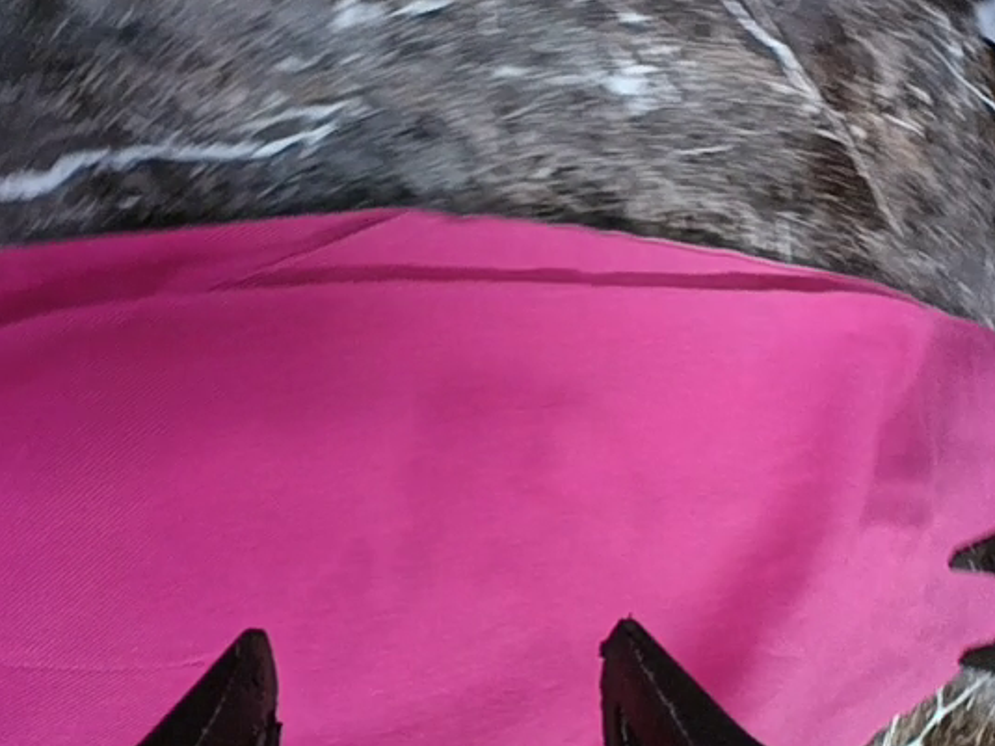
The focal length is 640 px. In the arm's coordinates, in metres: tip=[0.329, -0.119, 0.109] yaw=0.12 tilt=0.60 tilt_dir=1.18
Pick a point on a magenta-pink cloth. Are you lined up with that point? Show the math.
Magenta-pink cloth: at (424, 447)
Where the gripper would land if it went straight down: (337, 532)
Error right in the picture ≈ 0.028 m
Error up in the picture ≈ 0.025 m
Picture right, in the arm's axes = (cos(yaw), sin(yaw)) = (cos(0.12), sin(0.12)) = (0.993, 0.120)
Picture up, in the arm's axes = (-sin(yaw), cos(yaw)) = (-0.120, 0.993)
Move = error right · picture right + error up · picture up = 0.028 · (0.993, 0.120) + 0.025 · (-0.120, 0.993) = (0.025, 0.028) m
New position = tip + move = (0.329, -0.119) + (0.025, 0.028) = (0.354, -0.091) m
Distance to move = √(0.025² + 0.028²) = 0.038 m
Lined up (within 0.02 m)? 0.038 ≥ 0.02, so no
